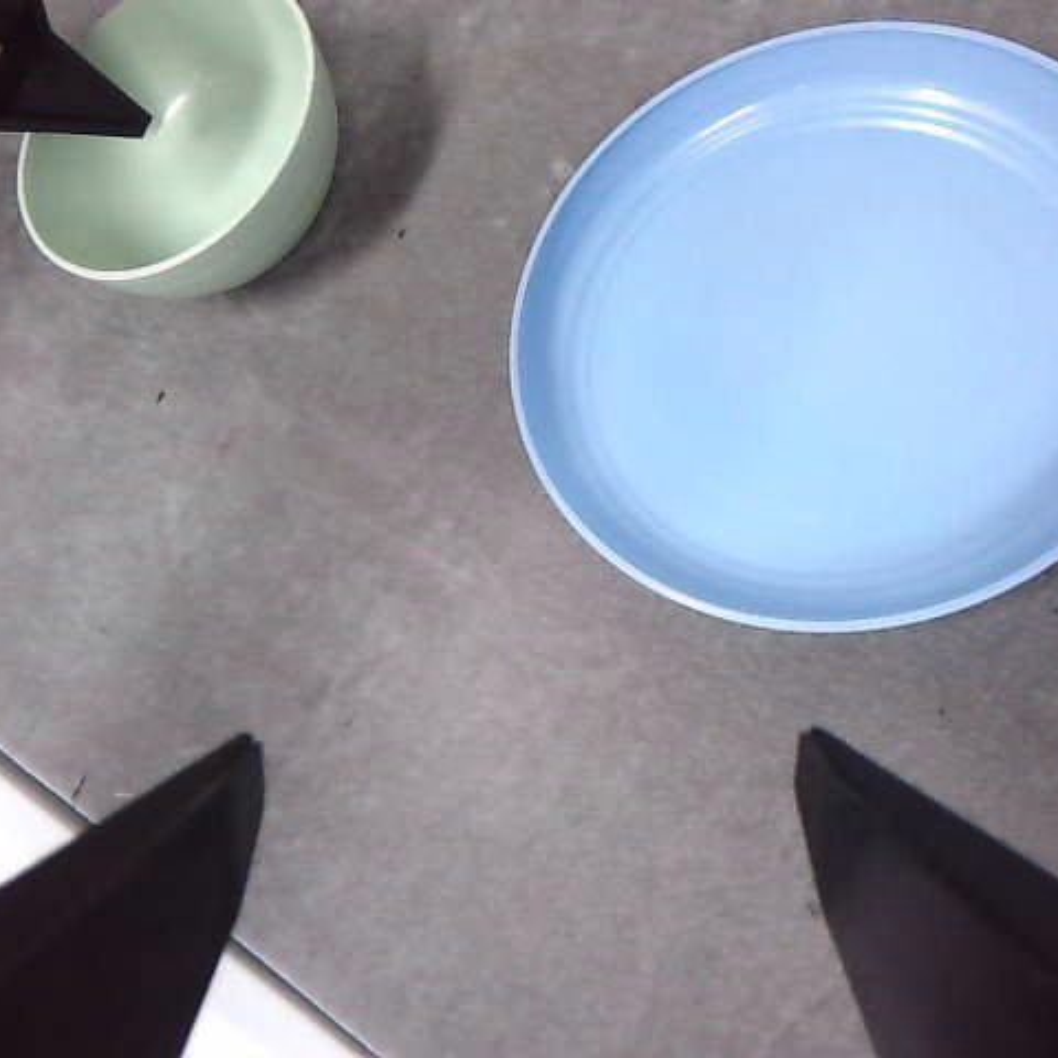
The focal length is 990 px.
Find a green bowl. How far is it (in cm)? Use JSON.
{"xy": [186, 210], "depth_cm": 42.9}
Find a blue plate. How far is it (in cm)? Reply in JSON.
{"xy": [856, 329], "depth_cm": 32.4}
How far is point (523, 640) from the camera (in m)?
0.34
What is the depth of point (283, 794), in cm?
34.9
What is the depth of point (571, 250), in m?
0.35
